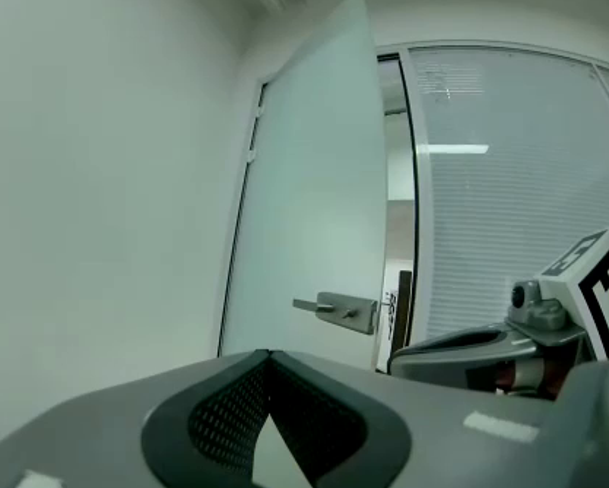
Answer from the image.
Q: Can you see the door? Answer yes or no.
A: yes
Q: From this vantage point, how far off is pixel 336,233 (m)?
A: 0.95
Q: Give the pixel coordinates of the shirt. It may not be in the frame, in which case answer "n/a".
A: n/a
